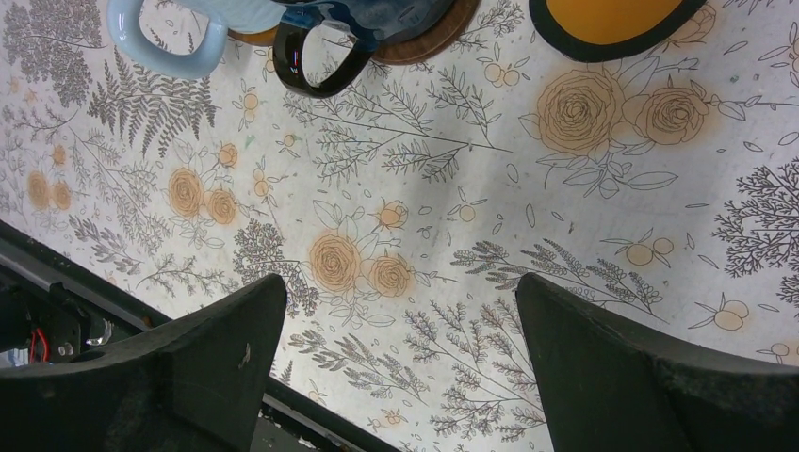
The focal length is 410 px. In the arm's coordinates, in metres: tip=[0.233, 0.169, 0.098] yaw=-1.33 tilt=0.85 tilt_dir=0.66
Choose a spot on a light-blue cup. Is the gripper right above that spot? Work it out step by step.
Light-blue cup: at (165, 63)
Going straight down, the gripper lands at: (471, 244)
Offset right in the image ~ -0.162 m
Offset up in the image ~ 0.104 m
Image right, in the arm's axes = (cos(yaw), sin(yaw)) = (cos(-1.33), sin(-1.33)) = (0.238, -0.971)
Image up, in the arm's axes = (-sin(yaw), cos(yaw)) = (0.971, 0.238)
Move = offset right * image right + offset up * image up = -0.162 * (0.238, -0.971) + 0.104 * (0.971, 0.238) = (0.062, 0.182) m
New position = tip + move = (0.233, 0.169) + (0.062, 0.182) = (0.295, 0.351) m
Length of the move = sqrt(0.062**2 + 0.182**2) = 0.192 m
Lined up (within 0.02 m)? 0.192 >= 0.02, so no
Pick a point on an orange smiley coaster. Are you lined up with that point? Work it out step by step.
Orange smiley coaster: at (600, 30)
Going straight down, the gripper lands at: (471, 244)
Offset right in the image ~ 0.061 m
Offset up in the image ~ 0.107 m
Image right, in the arm's axes = (cos(yaw), sin(yaw)) = (cos(-1.33), sin(-1.33)) = (0.238, -0.971)
Image up, in the arm's axes = (-sin(yaw), cos(yaw)) = (0.971, 0.238)
Move = offset right * image right + offset up * image up = 0.061 * (0.238, -0.971) + 0.107 * (0.971, 0.238) = (0.118, -0.034) m
New position = tip + move = (0.233, 0.169) + (0.118, -0.034) = (0.351, 0.135) m
Length of the move = sqrt(0.118**2 + (-0.034)**2) = 0.123 m
Lined up (within 0.02 m)? 0.123 >= 0.02, so no
